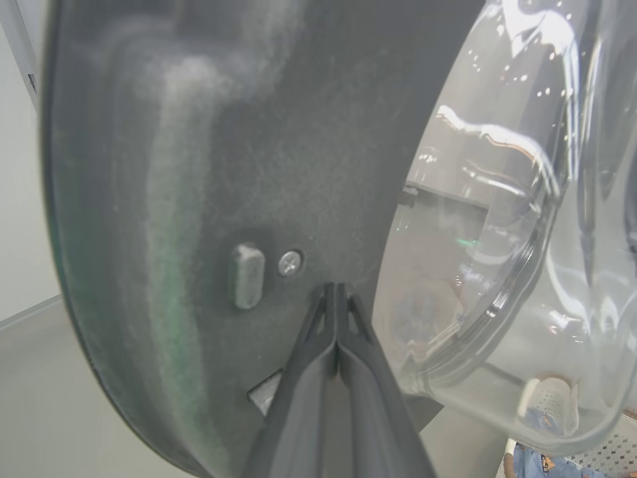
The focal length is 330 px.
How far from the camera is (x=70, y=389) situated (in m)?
0.573

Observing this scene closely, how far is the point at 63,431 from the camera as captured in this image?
0.512 m

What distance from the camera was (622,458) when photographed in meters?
0.423

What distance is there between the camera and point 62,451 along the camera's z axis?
48.9 centimetres

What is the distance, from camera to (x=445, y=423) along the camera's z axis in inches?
21.39
